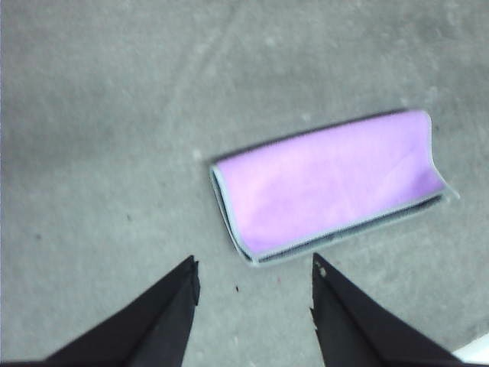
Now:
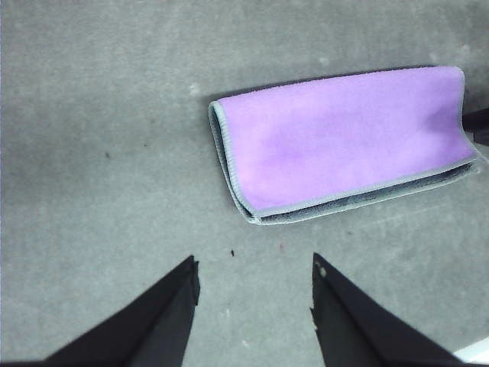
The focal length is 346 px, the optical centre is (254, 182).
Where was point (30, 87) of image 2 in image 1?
[64, 168]
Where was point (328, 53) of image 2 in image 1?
[308, 110]
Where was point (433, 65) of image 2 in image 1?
[403, 109]
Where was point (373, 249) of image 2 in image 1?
[359, 275]
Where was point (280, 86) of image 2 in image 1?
[268, 143]
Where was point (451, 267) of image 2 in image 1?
[431, 285]
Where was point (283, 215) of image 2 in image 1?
[278, 254]
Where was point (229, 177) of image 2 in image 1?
[230, 225]
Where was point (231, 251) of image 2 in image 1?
[236, 287]
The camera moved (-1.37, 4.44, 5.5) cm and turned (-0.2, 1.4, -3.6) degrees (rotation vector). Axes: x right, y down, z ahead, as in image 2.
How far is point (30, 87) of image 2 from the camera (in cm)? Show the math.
Same point in image 1: (64, 168)
Lens distortion: small
With the camera's turn undone = (64, 168) rotated by (0.2, -1.4, 3.6) degrees = (54, 154)
Parallax in y = 154 − 87 = 67 px
Pixels from centre = 154 − 182 = -28 px
Depth = (focal length × move down − pixels from centre × move ahead) / parallax = (346 × 4.44 − (-28) × 5.5) / 67 = (1536.24 − (-154)) / 67 = 1690.24 / 67 = 25.2 cm
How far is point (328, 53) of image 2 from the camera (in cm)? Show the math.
Same point in image 1: (308, 110)
Lens distortion: small
With the camera's turn undone = (308, 110) rotated by (0.2, -1.4, 3.6) degrees = (304, 112)
Parallax in y = 112 − 53 = 59 px
Pixels from centre = 112 − 182 = -70 px
Depth = (focal length × move down − pixels from centre × move ahead) / parallax = (346 × 4.44 − (-70) × 5.5) / 59 = (1536.24 − (-385)) / 59 = 1921.24 / 59 = 32.6 cm
